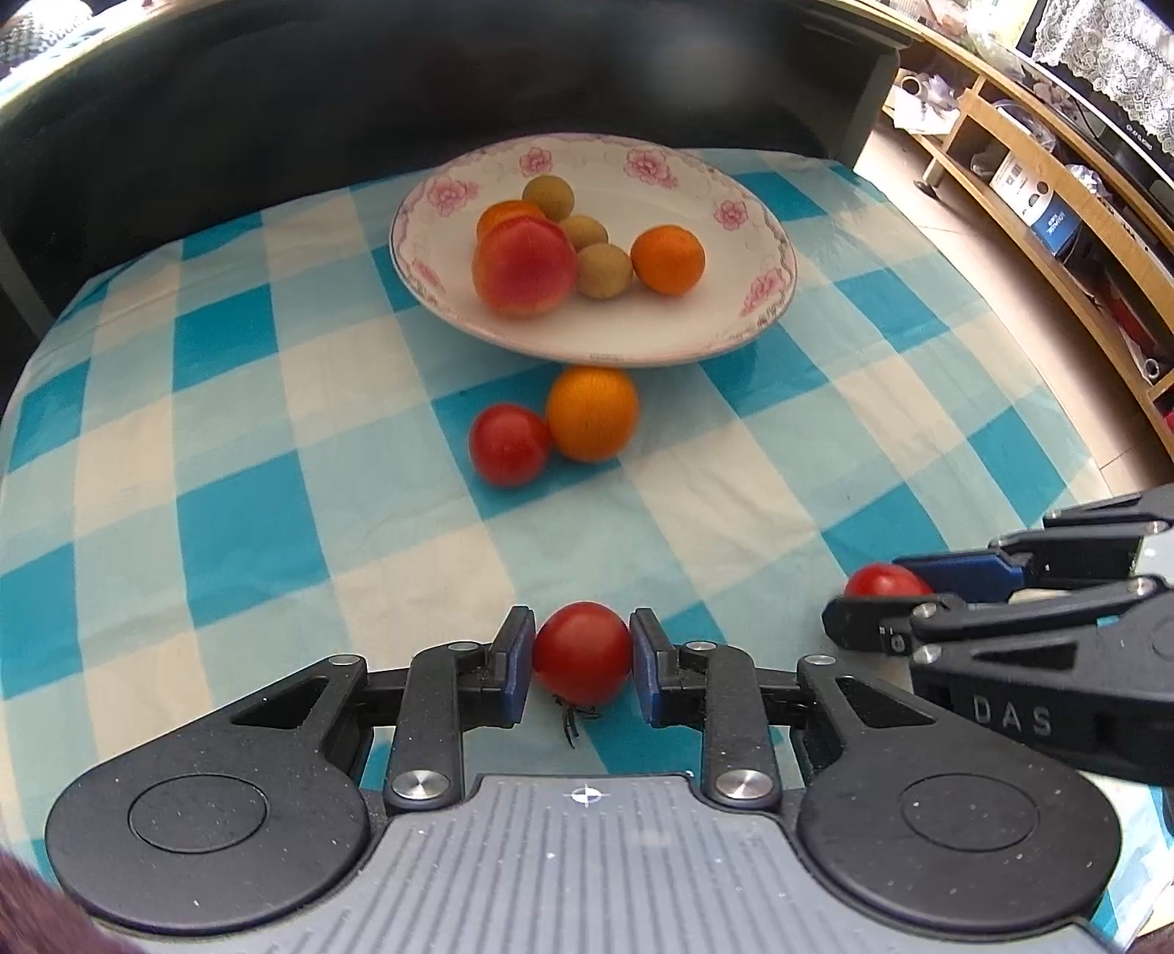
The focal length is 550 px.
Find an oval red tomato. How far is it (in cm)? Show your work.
Position in the image: (507, 435)
Edge pixels: (509, 404), (509, 487)
Span in pixels = 487 - 404 = 83 px
Physical span ≈ 2.8 cm
Distance = focal length × physical span / span in pixels = 550 × 2.8 / 83 = 18.6 cm
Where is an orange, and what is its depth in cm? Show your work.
Position in the image: (593, 405)
Edge pixels: (588, 462), (595, 367)
Span in pixels = √((595 - 588)² + (462 - 367)²) = 95 px
Physical span ≈ 3.2 cm
Distance = focal length × physical span / span in pixels = 550 × 3.2 / 95 = 18.5 cm
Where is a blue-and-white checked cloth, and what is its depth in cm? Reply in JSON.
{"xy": [238, 492], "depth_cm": 17.5}
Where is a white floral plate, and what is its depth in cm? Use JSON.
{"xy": [629, 183], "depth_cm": 27.0}
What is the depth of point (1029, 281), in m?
0.876
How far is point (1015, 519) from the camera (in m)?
0.205
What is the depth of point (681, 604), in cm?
17.9
